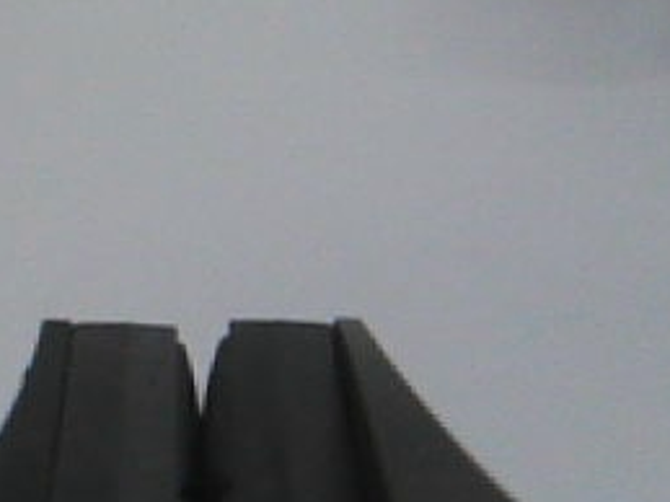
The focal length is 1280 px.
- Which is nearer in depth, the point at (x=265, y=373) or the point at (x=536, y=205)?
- The point at (x=265, y=373)
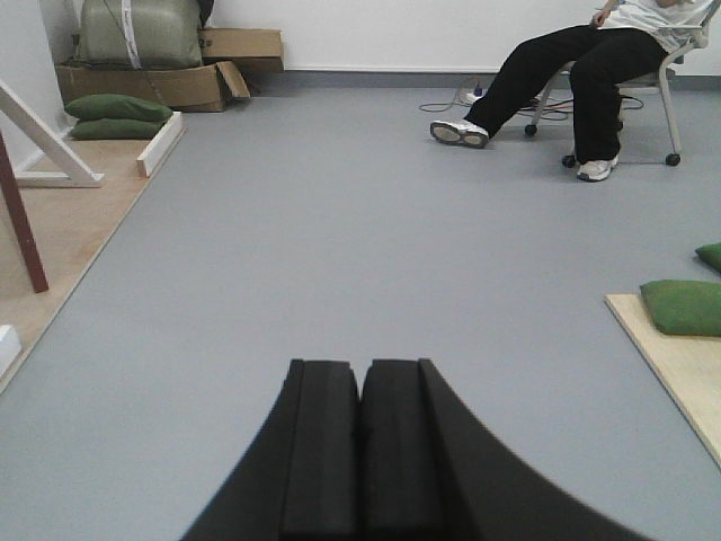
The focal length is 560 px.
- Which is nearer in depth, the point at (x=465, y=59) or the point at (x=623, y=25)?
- The point at (x=623, y=25)
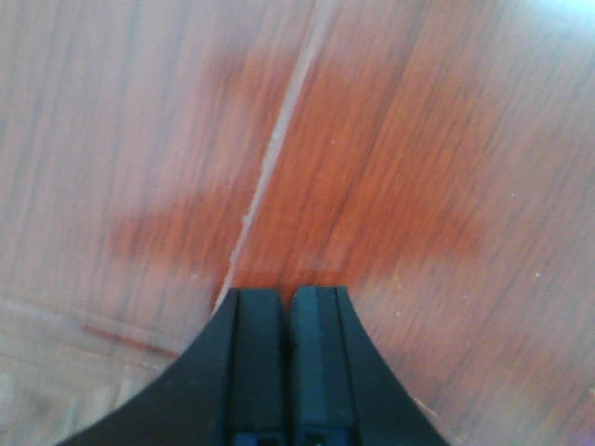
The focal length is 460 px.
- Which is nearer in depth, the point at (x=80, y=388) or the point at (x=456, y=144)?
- The point at (x=456, y=144)
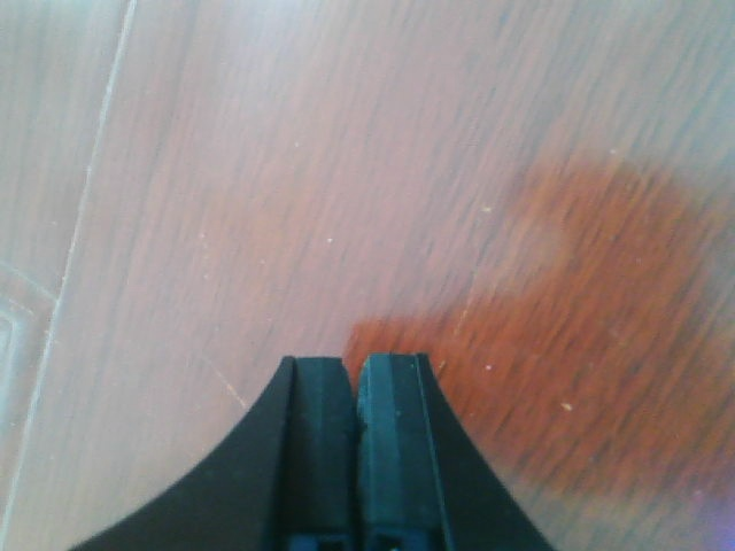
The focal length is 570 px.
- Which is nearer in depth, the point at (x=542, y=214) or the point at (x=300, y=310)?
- The point at (x=542, y=214)
